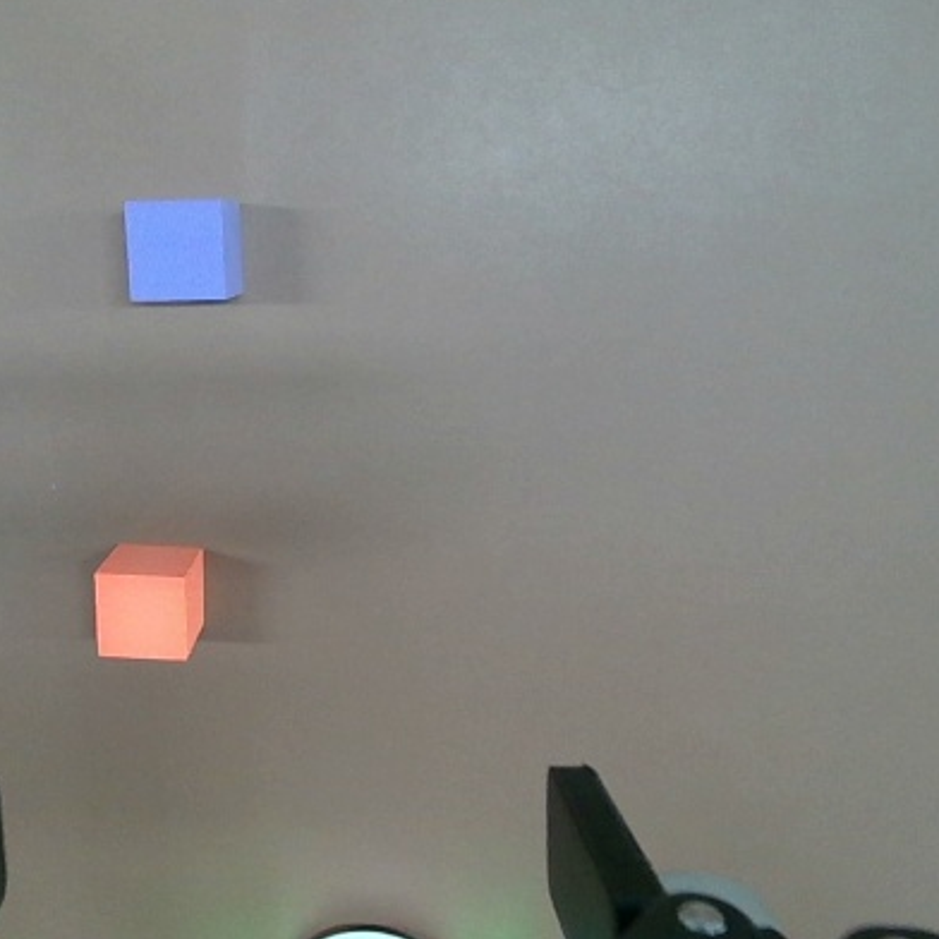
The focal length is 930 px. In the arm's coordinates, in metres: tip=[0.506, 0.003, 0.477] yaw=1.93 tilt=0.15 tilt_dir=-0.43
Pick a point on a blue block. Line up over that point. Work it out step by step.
Blue block: pixel (183, 240)
Where the gripper would land: (385, 382)
Offset right in the picture ≈ -0.118 m
Offset up in the picture ≈ 0.096 m
Picture right, in the arm's axes = (cos(yaw), sin(yaw)) = (cos(1.93), sin(1.93)) = (-0.352, 0.936)
Picture up, in the arm's axes = (-sin(yaw), cos(yaw)) = (-0.936, -0.352)
Move = offset right × picture right + offset up × picture up = -0.118 × (-0.352, 0.936) + 0.096 × (-0.936, -0.352) = (-0.048, -0.144) m
New position = tip + move = (0.506, 0.003) + (-0.048, -0.144) = (0.458, -0.141) m
Length of the move = √((-0.048)² + (-0.144)²) = 0.152 m
Lined up to begin with (within 0.02 m)? 0.152 ≥ 0.02, so no
